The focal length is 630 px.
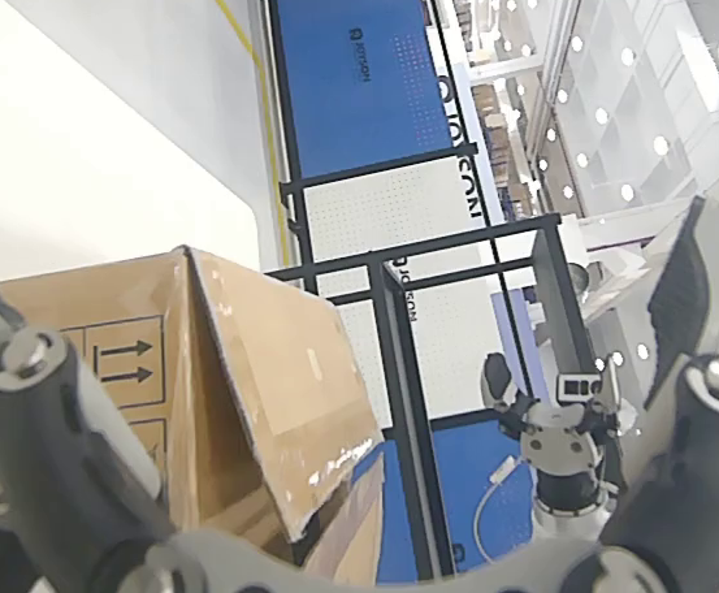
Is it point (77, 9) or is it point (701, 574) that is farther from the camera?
point (77, 9)

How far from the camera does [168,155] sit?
645mm

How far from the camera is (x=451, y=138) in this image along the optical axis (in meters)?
3.342

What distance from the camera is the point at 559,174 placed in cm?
658.9

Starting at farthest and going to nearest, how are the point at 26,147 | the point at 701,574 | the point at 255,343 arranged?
1. the point at 26,147
2. the point at 255,343
3. the point at 701,574

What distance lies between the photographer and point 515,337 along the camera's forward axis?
10.464ft

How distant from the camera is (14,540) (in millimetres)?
94

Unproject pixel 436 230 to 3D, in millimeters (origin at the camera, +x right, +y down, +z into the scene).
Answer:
(411, -350, 3340)

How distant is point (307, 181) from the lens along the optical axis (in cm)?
342.9

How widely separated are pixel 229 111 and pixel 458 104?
4.318 feet

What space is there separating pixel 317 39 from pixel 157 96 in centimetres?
172.6

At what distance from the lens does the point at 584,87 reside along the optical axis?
20.429 ft

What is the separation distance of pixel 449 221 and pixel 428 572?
7.949 ft

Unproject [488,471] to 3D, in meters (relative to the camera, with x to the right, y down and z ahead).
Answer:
(0.609, 0.814, 3.093)

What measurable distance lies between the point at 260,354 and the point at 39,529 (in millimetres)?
216

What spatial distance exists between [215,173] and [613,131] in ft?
16.765

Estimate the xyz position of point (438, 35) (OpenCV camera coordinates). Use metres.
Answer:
(0.459, -1.506, 3.429)

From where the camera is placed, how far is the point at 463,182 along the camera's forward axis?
3.361m

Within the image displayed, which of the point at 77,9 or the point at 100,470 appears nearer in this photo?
the point at 100,470

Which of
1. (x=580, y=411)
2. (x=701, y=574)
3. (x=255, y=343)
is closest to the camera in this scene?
(x=701, y=574)

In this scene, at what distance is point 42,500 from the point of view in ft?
0.251

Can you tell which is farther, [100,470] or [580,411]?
[580,411]

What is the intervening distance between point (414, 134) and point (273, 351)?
10.560 feet
